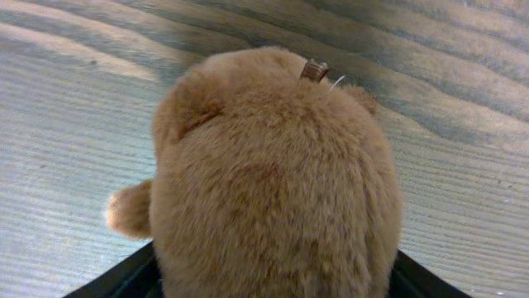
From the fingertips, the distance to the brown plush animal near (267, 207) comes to 0.038 metres.
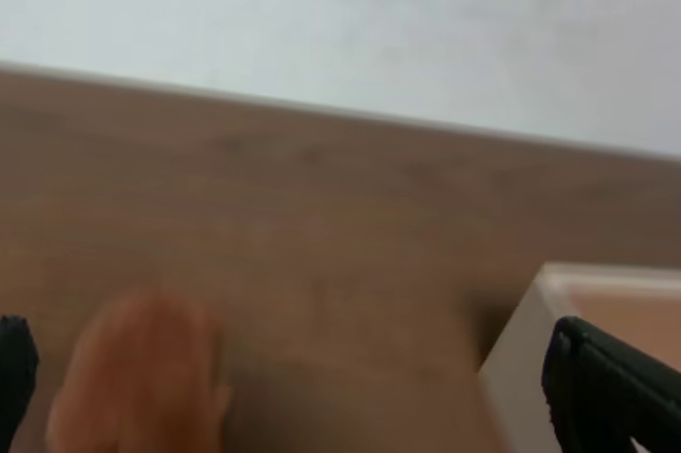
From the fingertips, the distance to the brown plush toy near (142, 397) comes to 0.186 metres.
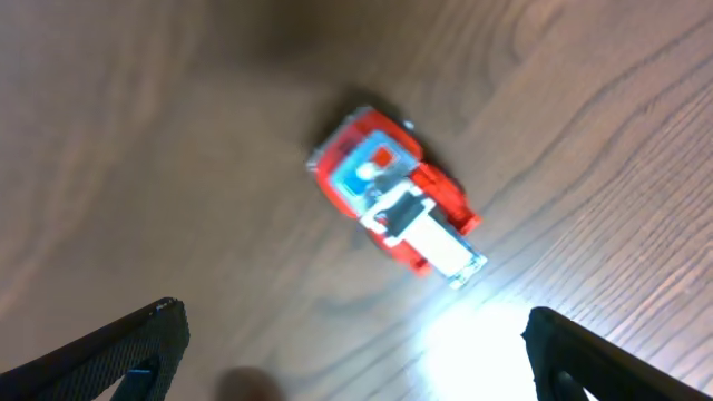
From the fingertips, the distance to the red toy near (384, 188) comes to 0.094 metres.
